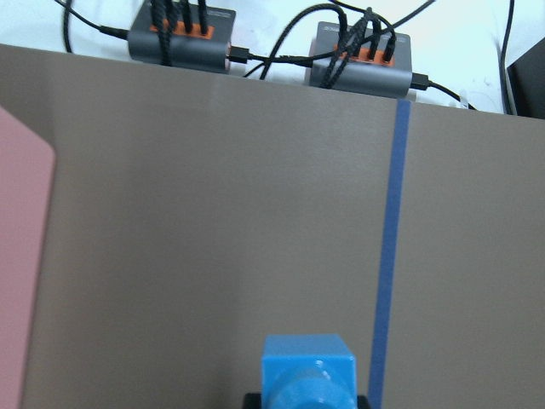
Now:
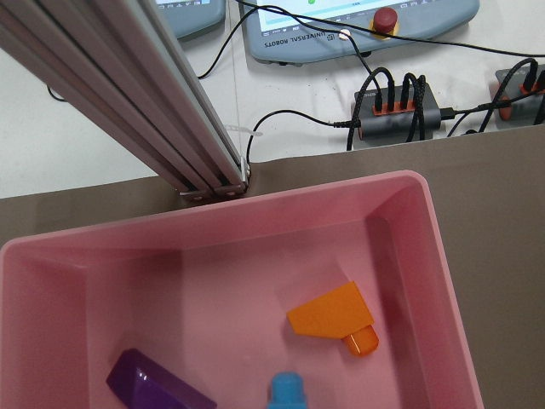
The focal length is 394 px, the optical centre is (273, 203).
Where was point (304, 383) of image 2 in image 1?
out of view
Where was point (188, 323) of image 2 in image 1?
out of view
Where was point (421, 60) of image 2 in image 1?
out of view
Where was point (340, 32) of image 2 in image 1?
out of view
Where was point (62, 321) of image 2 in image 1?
out of view
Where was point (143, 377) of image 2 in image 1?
out of view
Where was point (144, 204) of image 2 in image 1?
out of view
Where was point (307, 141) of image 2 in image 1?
[76, 42]
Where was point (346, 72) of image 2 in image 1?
out of view
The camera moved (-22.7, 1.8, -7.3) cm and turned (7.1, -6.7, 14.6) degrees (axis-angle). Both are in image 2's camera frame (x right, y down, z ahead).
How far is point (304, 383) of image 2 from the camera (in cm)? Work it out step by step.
In image 1: out of view, so can't triangulate
Estimated depth ≈ 34.3 cm
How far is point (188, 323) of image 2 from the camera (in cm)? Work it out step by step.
In image 1: out of view, so can't triangulate
Estimated depth ≈ 36.7 cm
